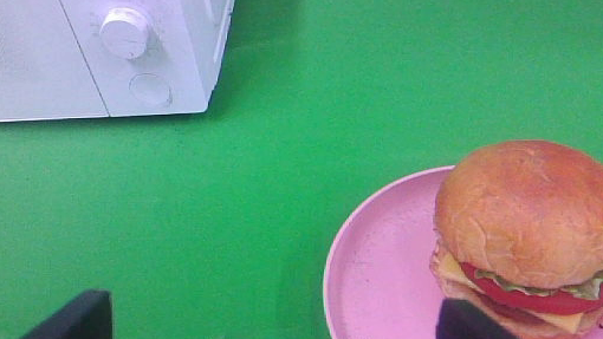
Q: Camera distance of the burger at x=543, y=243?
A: approx. 29.3 cm
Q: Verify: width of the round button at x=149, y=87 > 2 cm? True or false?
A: true
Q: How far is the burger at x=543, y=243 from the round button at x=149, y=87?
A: approx. 34.1 cm
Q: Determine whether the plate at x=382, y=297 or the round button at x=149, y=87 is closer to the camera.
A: the plate
